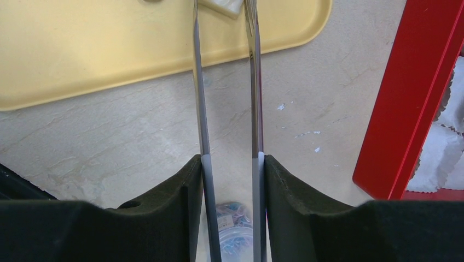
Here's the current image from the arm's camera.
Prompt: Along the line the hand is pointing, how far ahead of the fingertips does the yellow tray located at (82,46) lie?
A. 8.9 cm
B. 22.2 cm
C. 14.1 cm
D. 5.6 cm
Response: A

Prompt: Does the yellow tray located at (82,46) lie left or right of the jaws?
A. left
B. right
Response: A

